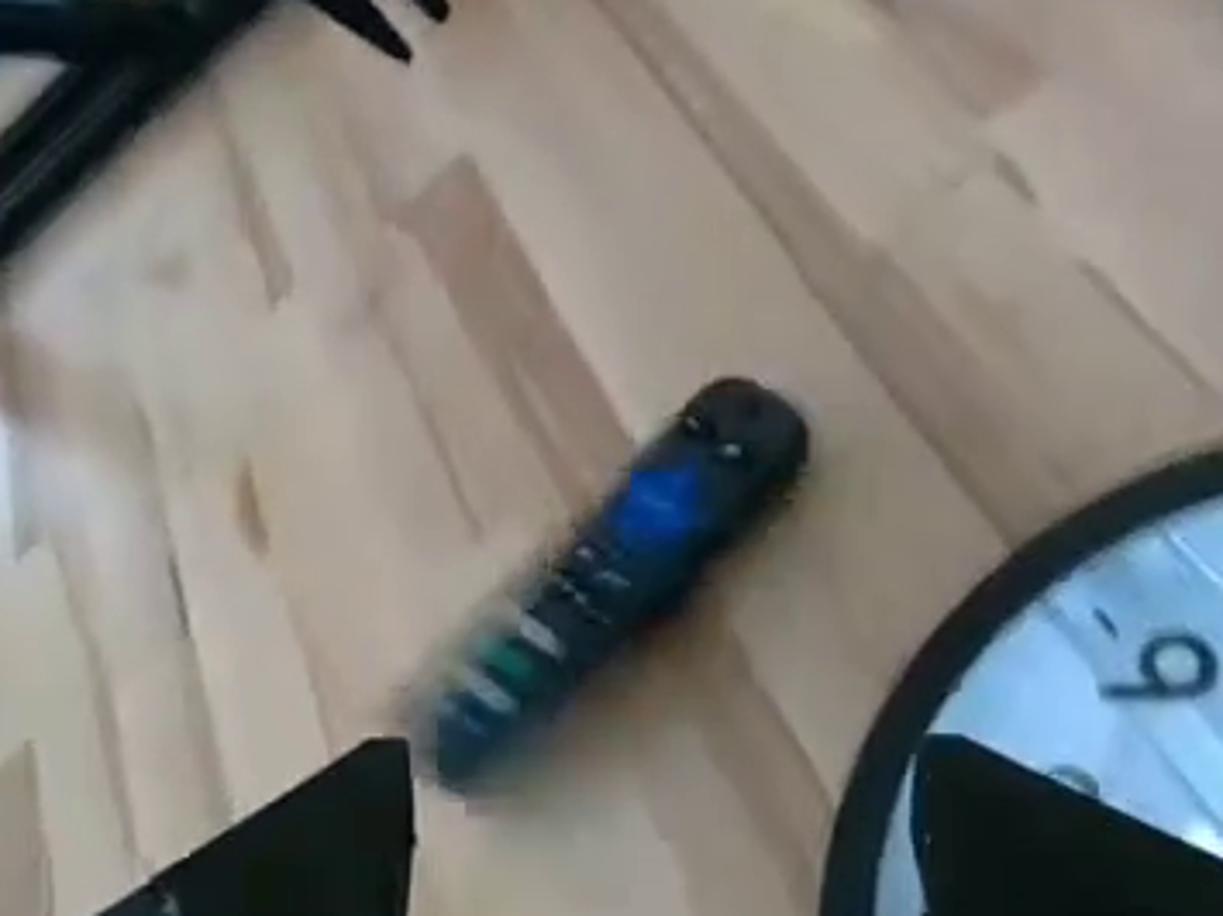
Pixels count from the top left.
**Is the black remote more than 58 mm in width?**
no

**real length of the black remote?**
140 mm

**For this image, determine the depth of the black remote.**
299 mm

